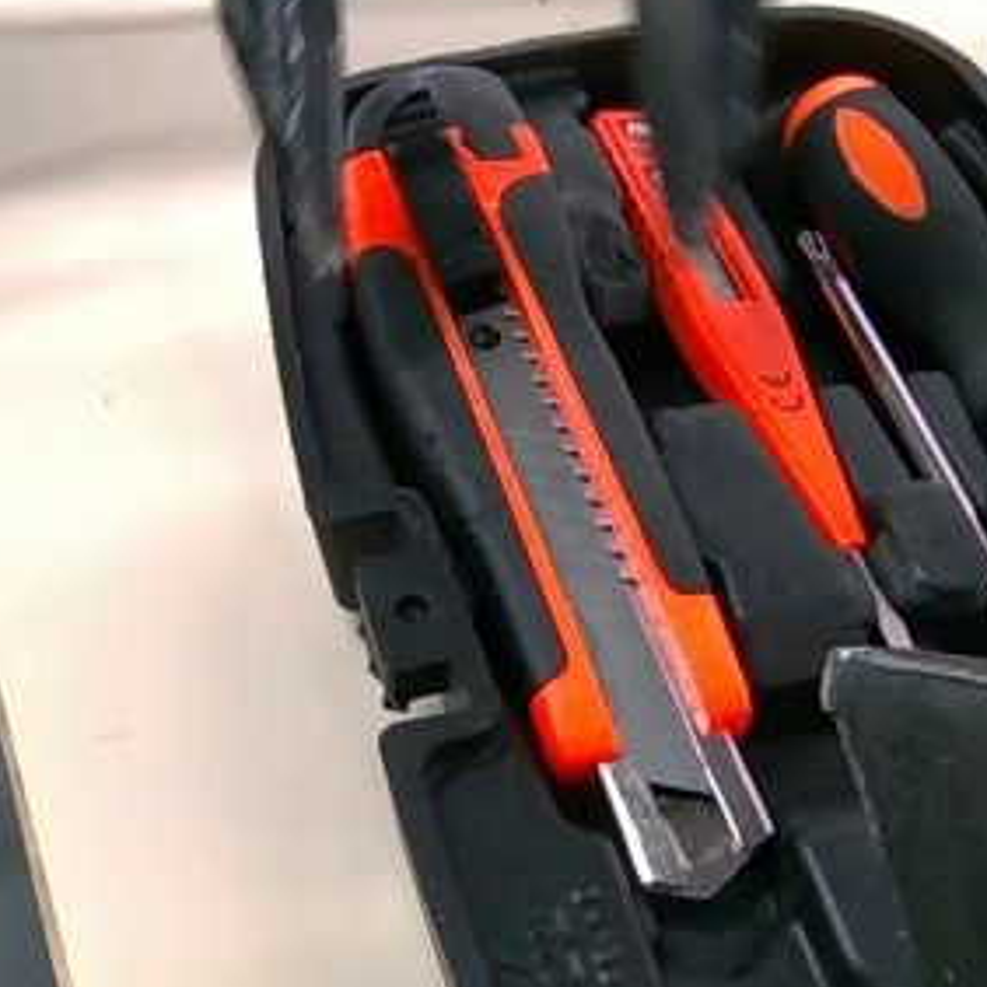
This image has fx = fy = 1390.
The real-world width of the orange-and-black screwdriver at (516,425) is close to 3.4 cm.
